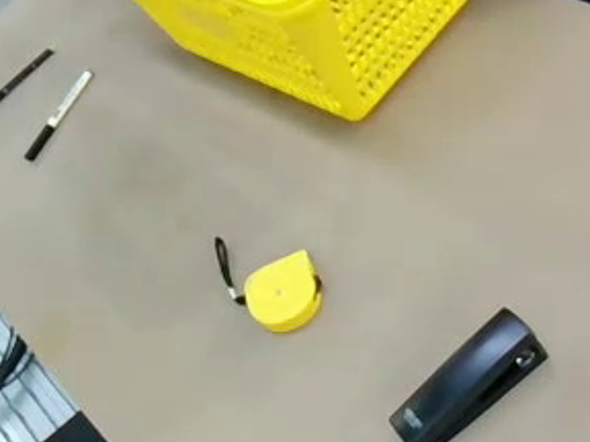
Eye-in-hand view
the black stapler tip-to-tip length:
4.4 inches.
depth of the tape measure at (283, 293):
23.3 inches.
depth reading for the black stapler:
18.4 inches.
